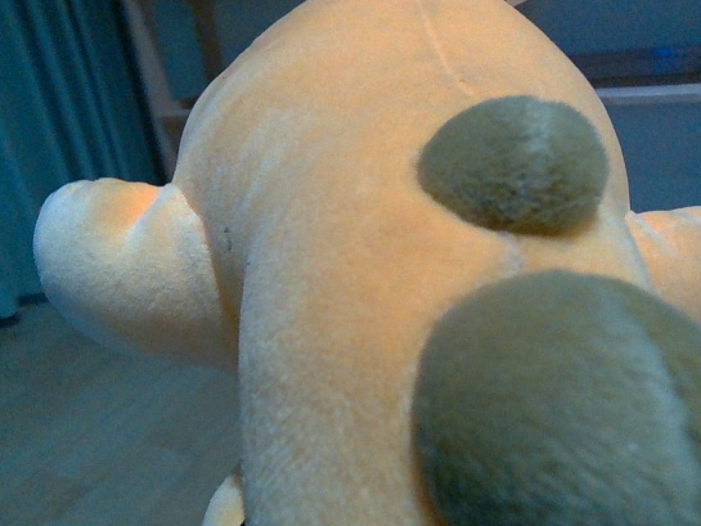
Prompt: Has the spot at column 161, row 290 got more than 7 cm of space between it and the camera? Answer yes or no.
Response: Yes

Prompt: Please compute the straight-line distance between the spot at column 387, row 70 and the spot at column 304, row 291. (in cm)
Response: About 4.6 cm

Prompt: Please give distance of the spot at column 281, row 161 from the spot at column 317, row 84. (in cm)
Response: About 1.9 cm

